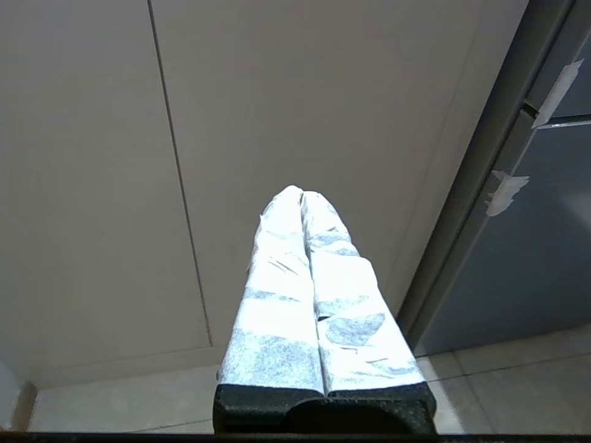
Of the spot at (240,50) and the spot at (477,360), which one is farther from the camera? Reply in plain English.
It would be the spot at (477,360).
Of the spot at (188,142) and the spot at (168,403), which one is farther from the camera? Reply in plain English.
It would be the spot at (168,403).
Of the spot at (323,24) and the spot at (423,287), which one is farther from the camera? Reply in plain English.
It would be the spot at (423,287).
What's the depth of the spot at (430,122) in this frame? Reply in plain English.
It's roughly 25.0 inches from the lens.
